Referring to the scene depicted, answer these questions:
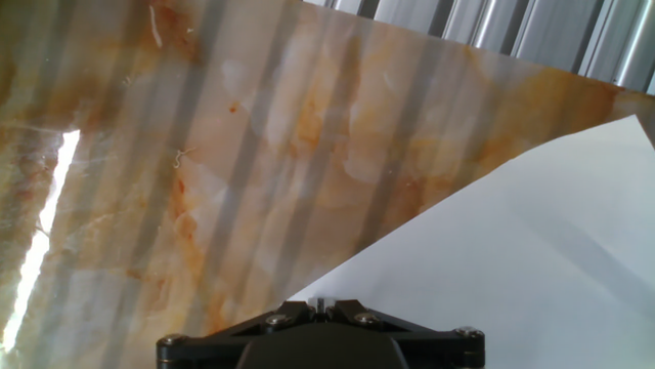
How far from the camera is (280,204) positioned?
26.0 centimetres

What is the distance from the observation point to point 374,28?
0.251 metres

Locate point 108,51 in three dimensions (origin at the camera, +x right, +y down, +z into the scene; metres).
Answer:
(-0.122, -0.070, 0.255)

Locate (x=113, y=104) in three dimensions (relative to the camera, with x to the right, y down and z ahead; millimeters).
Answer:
(-120, -42, 257)

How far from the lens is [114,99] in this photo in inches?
10.12

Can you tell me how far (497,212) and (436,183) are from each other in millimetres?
37

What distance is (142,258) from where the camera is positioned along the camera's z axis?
26.4cm

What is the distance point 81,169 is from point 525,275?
254mm

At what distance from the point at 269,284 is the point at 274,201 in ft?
0.156

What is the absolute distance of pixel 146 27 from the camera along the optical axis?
0.254 metres

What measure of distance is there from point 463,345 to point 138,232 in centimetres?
20.7

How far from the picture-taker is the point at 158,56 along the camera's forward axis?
255 millimetres

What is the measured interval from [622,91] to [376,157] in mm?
137

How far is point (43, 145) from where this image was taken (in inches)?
10.23

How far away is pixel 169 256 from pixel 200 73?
0.105 metres

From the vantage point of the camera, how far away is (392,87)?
0.253 metres

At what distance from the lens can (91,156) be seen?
26.0cm

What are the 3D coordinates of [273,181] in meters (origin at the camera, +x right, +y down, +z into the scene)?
(-0.032, 0.001, 0.259)
